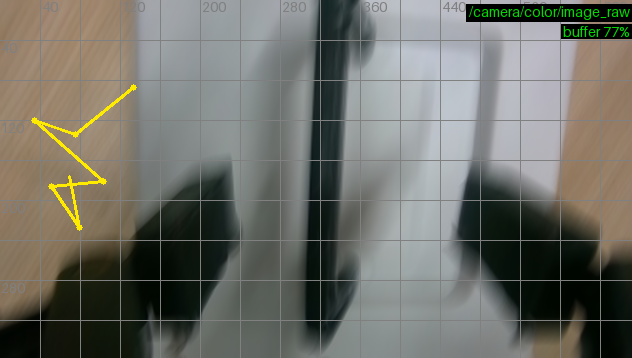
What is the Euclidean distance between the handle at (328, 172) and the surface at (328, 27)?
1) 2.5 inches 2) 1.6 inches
2
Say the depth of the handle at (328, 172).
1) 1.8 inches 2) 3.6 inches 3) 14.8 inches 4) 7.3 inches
2
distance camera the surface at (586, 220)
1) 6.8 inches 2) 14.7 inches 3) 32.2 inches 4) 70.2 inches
1
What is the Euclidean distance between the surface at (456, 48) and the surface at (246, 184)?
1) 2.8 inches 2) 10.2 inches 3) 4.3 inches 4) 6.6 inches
3
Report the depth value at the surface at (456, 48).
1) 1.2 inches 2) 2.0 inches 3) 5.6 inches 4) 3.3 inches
3
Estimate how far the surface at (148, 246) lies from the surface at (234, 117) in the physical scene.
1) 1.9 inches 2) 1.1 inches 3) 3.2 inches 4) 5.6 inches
3
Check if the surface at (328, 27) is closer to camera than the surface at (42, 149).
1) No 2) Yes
2
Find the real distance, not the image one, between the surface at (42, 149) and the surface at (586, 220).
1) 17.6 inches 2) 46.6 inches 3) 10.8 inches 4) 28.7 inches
3
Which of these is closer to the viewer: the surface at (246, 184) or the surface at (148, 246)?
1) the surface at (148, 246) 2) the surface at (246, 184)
1
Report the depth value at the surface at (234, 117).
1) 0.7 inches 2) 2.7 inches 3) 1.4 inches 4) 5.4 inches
4
